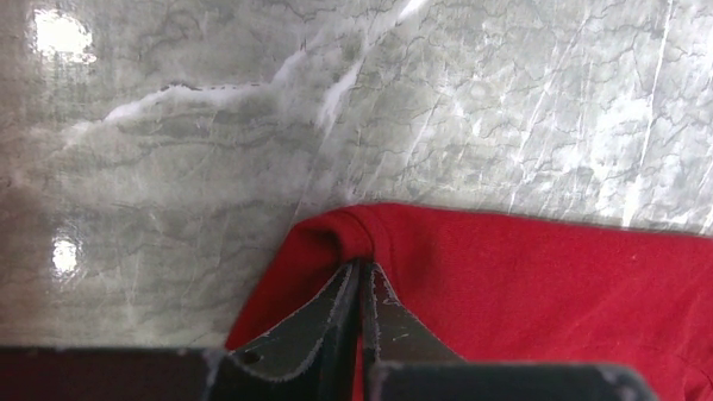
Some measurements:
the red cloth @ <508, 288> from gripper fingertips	7 centimeters.
